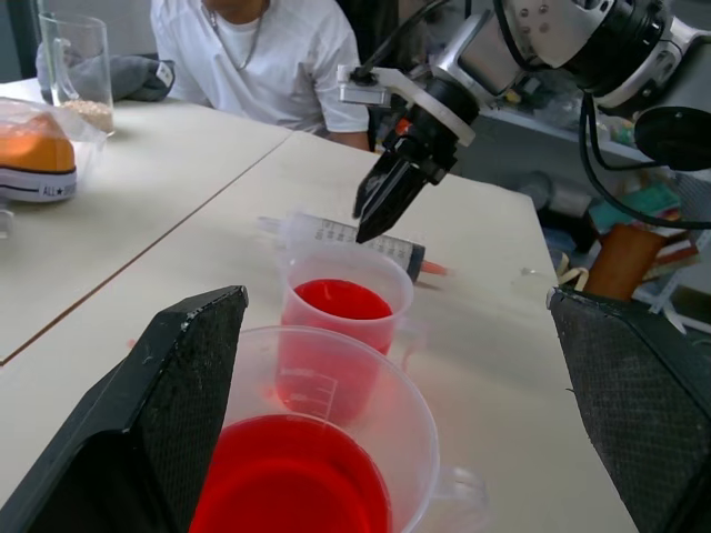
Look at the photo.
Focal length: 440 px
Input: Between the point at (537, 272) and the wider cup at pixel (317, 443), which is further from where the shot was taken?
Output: The point at (537, 272) is the farther one.
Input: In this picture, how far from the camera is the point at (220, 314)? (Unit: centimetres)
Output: About 8.3 centimetres from the camera.
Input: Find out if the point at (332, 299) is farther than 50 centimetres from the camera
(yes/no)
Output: No
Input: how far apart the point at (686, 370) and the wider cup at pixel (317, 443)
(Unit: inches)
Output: approx 6.2 inches
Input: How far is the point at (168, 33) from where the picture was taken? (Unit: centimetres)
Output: It's roughly 85.8 centimetres from the lens.
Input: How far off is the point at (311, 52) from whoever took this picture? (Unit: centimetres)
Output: 86.1 centimetres, roughly.
